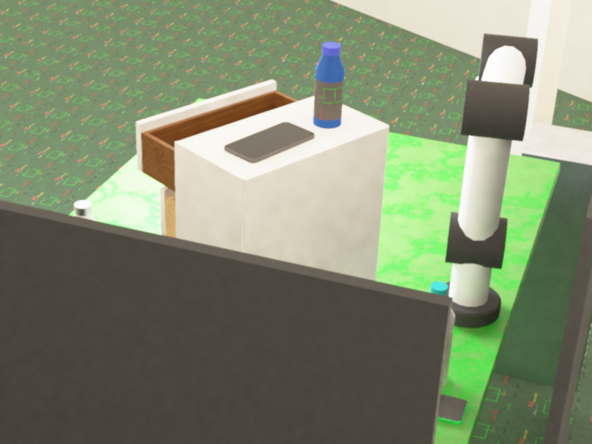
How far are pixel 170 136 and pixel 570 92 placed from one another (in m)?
3.879

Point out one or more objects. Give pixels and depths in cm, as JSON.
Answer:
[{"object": "phone", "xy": [268, 142], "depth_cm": 179.6}]

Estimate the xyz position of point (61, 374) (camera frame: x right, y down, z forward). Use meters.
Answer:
(-0.316, 0.204, 1.517)

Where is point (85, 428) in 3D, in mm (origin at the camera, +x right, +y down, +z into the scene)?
(-289, 283, 1548)

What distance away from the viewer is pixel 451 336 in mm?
2042

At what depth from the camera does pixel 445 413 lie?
2009 millimetres

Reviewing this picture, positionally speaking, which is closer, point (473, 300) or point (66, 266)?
point (66, 266)

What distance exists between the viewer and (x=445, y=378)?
2085 millimetres

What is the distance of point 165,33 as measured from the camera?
19.559 ft

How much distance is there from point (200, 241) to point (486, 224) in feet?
2.006

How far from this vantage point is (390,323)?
1.301 metres

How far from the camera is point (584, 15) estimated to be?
17.248ft

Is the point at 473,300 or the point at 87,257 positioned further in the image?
the point at 473,300

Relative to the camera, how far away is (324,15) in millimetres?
6313

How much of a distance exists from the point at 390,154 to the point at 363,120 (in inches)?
41.40

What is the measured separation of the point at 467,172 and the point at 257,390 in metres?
0.842

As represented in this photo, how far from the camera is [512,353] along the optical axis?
133.89 inches

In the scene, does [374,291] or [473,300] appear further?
[473,300]
